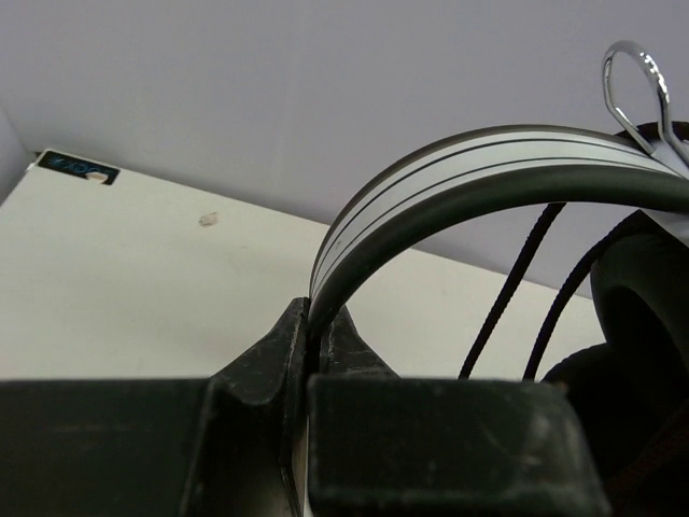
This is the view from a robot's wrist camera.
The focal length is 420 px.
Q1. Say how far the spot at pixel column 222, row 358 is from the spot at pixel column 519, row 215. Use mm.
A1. 456 mm

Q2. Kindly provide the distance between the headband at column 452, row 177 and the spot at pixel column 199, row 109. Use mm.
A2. 520 mm

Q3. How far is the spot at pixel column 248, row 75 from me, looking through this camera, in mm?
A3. 491 mm

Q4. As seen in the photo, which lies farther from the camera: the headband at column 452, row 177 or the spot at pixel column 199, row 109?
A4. The spot at pixel column 199, row 109

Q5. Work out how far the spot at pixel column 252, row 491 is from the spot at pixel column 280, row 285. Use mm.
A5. 551 mm

